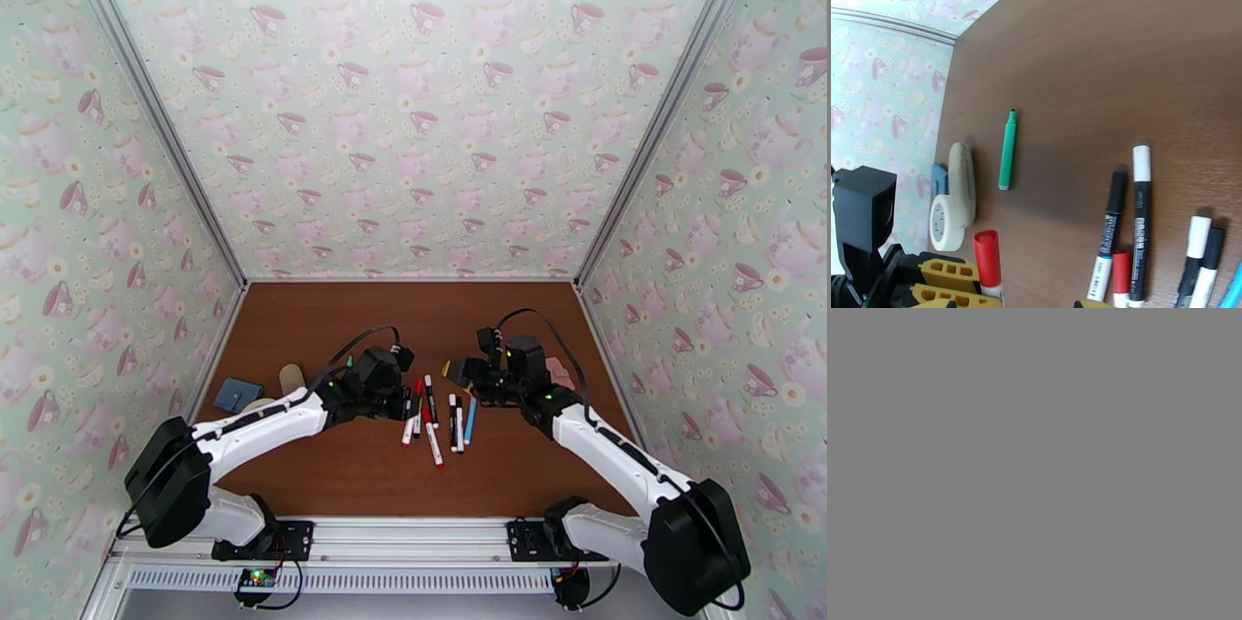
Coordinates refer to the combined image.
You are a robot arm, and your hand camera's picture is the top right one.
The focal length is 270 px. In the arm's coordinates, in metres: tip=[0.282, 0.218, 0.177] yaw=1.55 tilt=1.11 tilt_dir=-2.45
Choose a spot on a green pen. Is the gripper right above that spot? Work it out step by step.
Green pen: pixel (1007, 149)
Spot straight below the gripper: (1180, 262)
Gap right in the picture ≈ -0.229 m
Gap up in the picture ≈ 0.161 m
Picture right, in the arm's axes = (cos(yaw), sin(yaw)) = (cos(1.55), sin(1.55)) = (0.021, 1.000)
Picture up, in the arm's axes = (-sin(yaw), cos(yaw)) = (-1.000, 0.021)
Move = gap right * picture right + gap up * picture up = -0.229 * (0.021, 1.000) + 0.161 * (-1.000, 0.021) = (-0.166, -0.226) m
New position = tip + move = (0.282, 0.218) + (-0.166, -0.226) = (0.116, -0.008) m
Distance to move = sqrt((-0.166)^2 + (-0.226)^2) = 0.280 m
Lined up (within 0.02 m)? 0.280 >= 0.02, so no
